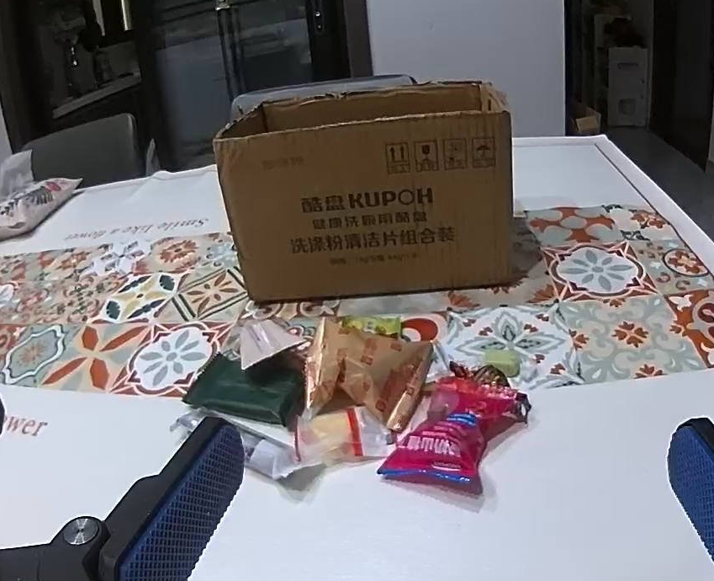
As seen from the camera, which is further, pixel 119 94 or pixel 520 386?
pixel 119 94

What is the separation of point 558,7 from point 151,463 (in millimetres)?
1560

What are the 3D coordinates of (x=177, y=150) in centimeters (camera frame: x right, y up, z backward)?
(-70.7, 52.1, -187.1)

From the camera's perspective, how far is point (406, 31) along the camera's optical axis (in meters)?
1.426

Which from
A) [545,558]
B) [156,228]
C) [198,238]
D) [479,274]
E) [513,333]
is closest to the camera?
[545,558]

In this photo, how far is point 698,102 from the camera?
242.0cm

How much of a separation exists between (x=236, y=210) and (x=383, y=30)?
1256 mm

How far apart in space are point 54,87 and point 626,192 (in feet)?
10.378

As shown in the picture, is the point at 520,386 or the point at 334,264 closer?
the point at 520,386

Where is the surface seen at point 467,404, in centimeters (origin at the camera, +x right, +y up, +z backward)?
(6.4, -6.8, -29.7)

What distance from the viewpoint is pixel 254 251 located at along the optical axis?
0.437 meters

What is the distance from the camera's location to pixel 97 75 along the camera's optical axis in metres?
3.026

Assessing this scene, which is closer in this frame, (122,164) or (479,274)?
(479,274)

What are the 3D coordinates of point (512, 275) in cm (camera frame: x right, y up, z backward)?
(13.7, 1.3, -44.5)

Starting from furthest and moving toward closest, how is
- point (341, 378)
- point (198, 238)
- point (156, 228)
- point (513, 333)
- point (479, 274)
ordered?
point (156, 228) > point (198, 238) > point (479, 274) > point (513, 333) > point (341, 378)

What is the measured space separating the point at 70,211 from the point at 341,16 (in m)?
1.029

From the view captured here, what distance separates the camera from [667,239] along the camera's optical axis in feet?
1.500

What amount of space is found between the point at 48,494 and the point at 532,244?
48.0 cm

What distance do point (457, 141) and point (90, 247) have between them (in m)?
0.558

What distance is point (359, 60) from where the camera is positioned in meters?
1.494

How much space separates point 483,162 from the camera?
1.222 ft

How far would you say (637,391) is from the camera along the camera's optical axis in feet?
0.988

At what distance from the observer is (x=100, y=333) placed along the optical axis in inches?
18.60
